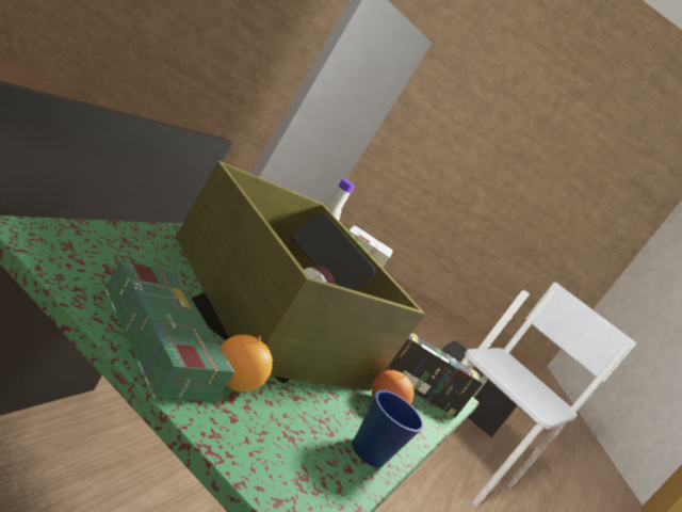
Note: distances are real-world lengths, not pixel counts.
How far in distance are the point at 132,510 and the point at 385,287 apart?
929 millimetres

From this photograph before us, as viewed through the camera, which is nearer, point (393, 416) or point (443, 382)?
point (393, 416)

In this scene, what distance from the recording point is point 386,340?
3.307 ft

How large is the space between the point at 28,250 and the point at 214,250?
0.29 meters

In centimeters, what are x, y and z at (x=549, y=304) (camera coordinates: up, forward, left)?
(-21.7, 276.4, -93.2)

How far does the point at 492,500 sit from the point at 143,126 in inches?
82.63

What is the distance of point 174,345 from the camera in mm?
753

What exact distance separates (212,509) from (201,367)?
1.09 meters

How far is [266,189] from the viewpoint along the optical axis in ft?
3.91

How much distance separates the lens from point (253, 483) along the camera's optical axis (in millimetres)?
699

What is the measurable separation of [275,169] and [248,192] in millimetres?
1092

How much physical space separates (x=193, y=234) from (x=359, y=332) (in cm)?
36.7

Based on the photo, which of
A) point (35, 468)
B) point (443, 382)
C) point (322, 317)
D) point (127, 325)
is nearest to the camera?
point (127, 325)

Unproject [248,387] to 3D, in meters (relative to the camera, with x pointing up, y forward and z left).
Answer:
(-0.174, 0.816, 0.122)

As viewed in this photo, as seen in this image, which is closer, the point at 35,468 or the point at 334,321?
the point at 334,321

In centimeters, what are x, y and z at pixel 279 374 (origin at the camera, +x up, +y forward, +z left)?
(-17.9, 93.0, 9.2)

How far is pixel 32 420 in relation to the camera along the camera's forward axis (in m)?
1.59

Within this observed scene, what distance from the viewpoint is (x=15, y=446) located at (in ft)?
4.89

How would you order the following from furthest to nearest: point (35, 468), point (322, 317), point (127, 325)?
point (35, 468)
point (322, 317)
point (127, 325)

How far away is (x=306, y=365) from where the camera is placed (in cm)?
94.7

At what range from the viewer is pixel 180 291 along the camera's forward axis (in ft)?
2.88

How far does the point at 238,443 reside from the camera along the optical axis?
746 mm

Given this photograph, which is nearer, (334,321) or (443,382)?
(334,321)
